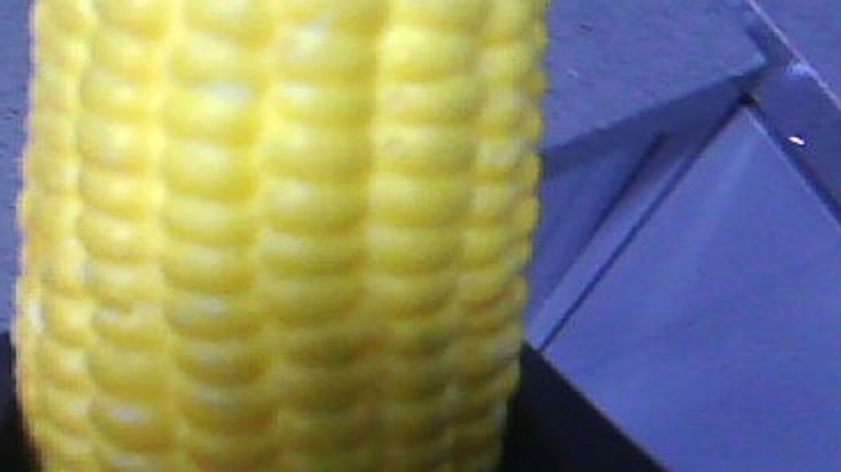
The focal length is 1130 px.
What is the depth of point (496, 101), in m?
0.09
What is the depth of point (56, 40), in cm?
9.4
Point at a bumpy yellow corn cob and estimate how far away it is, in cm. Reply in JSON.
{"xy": [289, 28], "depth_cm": 8.6}
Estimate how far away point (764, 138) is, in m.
0.55
